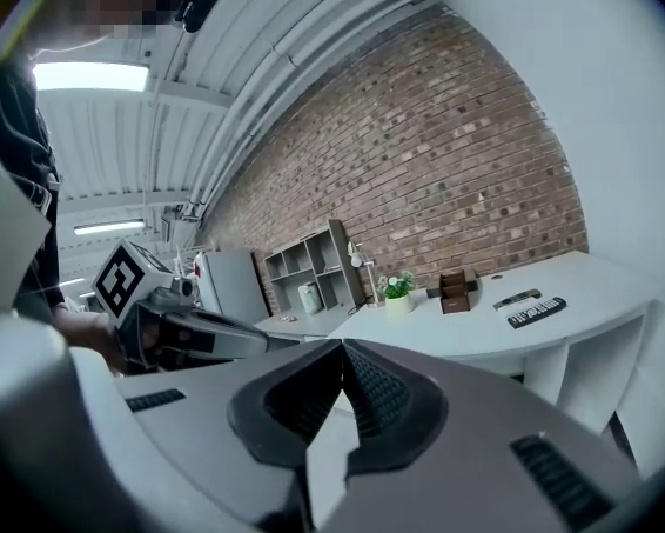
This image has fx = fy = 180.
whether point (311, 226) is farther from the viewer than point (461, 312)
yes
How far away does point (200, 350) sit from the point where this was shot? No need to be exact. Tell me briefly.
It's about 15 cm away.
Point (340, 225) — depth? No need to be exact. Tell me briefly.
Around 122 cm.
the depth at point (247, 167)? No need to be exact. Tell me briefly.
It's about 186 cm away.
